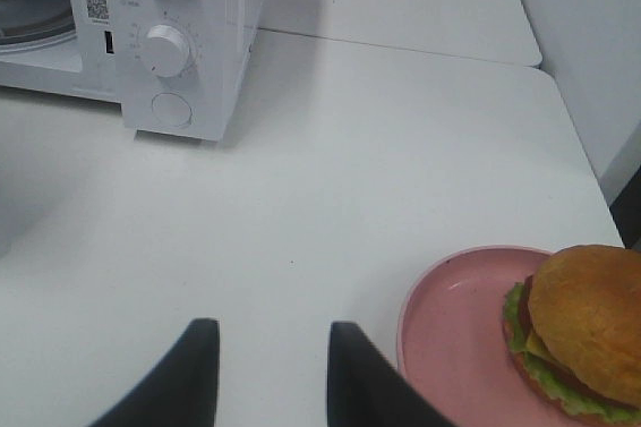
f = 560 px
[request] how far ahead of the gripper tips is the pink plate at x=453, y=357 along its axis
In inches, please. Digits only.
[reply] 8.7
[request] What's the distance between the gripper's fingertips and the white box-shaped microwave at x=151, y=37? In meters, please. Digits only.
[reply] 0.365
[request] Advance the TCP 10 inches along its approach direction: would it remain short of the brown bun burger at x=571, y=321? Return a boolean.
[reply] false
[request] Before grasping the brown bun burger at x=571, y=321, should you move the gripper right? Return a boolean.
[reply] true
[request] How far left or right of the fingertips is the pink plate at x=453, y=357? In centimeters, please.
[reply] 12.3 right
